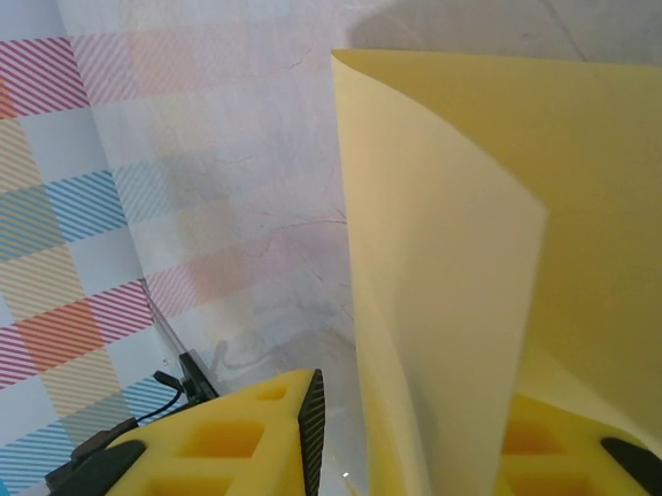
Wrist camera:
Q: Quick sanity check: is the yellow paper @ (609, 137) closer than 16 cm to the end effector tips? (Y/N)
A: Y
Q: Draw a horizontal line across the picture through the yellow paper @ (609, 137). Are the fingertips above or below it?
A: below
